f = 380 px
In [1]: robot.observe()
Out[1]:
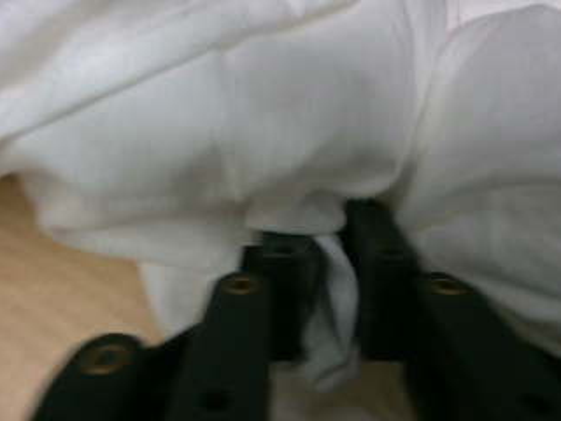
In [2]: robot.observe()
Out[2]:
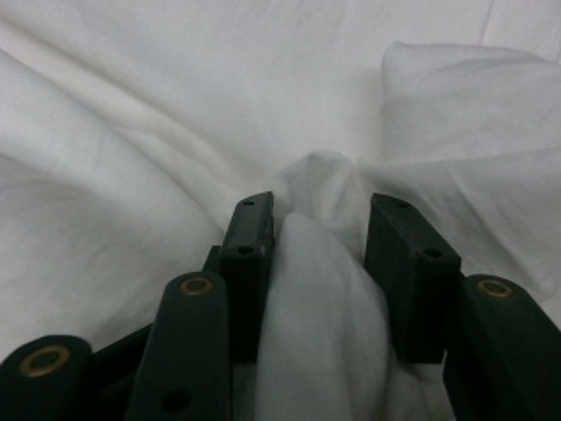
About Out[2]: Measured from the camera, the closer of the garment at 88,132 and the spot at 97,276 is the spot at 97,276.
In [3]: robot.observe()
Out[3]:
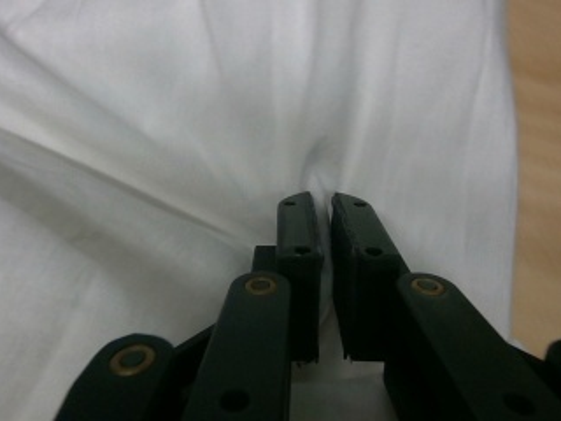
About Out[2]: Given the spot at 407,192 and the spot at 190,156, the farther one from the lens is the spot at 190,156.
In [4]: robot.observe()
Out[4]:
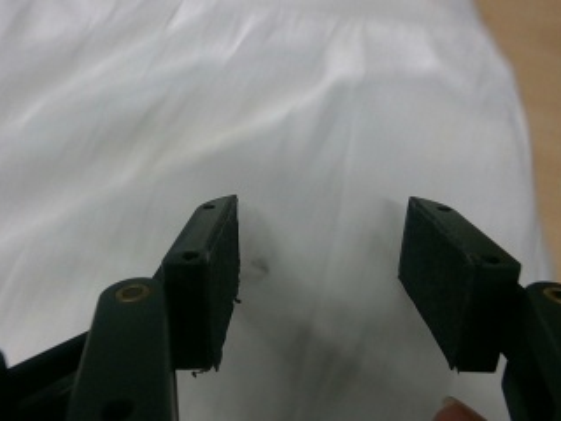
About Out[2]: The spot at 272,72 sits 16 cm from the camera.
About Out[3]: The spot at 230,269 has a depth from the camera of 10 cm.
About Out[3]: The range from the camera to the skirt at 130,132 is 11 cm.
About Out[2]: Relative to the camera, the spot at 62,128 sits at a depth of 14 cm.
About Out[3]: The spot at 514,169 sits 12 cm from the camera.
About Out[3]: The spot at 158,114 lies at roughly 12 cm from the camera.
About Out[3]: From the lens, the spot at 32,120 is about 11 cm away.
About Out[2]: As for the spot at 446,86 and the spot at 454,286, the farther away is the spot at 446,86.
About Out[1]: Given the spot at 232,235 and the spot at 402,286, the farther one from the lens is the spot at 232,235.
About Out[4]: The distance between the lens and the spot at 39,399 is 6 cm.
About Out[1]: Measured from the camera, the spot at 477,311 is 7 cm away.
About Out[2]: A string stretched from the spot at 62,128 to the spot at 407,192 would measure 12 cm.
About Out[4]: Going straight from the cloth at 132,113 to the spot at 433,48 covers 16 cm.
